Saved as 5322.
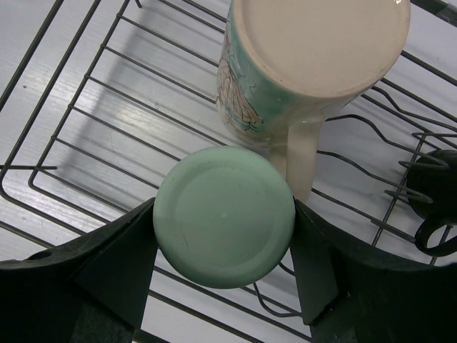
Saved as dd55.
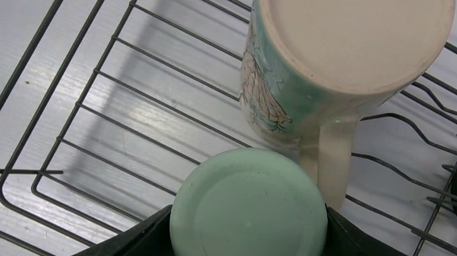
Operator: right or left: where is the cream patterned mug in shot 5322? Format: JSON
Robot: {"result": "right"}
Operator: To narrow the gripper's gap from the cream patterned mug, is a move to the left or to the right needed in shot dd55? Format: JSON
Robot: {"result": "right"}
